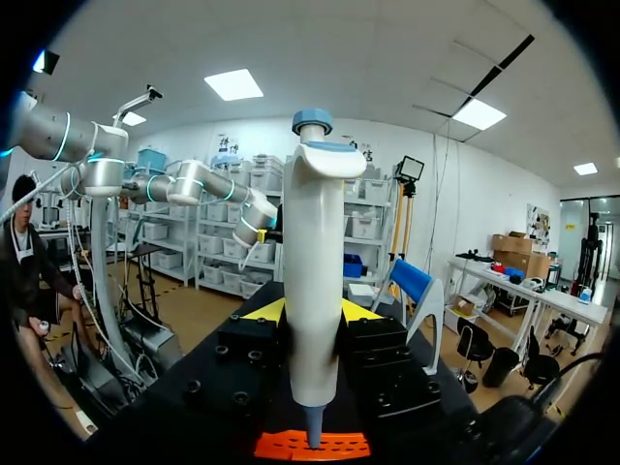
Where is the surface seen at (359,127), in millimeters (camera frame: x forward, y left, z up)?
(2648, -658, 1425)

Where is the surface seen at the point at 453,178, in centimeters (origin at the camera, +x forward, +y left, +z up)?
(253.1, -213.2, 72.8)

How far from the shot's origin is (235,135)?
283.7 cm

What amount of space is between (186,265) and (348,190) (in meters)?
2.349

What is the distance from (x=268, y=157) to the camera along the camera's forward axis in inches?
87.87

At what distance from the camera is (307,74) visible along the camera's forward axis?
1.735m

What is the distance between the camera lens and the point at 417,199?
2589 mm

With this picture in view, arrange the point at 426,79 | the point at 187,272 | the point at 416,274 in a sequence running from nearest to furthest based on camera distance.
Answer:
the point at 416,274 → the point at 426,79 → the point at 187,272

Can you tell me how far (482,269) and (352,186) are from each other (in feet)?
5.915

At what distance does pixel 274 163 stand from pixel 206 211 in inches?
46.12

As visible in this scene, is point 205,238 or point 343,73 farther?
point 205,238

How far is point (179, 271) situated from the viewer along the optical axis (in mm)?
2547

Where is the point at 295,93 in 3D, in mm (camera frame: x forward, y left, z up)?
(2143, 225, 1647)

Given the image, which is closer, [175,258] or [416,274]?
[416,274]

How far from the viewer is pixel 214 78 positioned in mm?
1678

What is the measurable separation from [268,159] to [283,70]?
1.052 m

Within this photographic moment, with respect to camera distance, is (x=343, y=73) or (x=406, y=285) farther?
(x=343, y=73)

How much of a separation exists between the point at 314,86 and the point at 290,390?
2571 mm

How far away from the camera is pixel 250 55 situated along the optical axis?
1.399 meters

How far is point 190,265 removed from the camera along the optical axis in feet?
8.294

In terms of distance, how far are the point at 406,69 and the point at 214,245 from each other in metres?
2.902

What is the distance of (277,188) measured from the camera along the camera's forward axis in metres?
2.499

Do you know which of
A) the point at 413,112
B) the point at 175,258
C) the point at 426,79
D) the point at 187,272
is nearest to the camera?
the point at 426,79
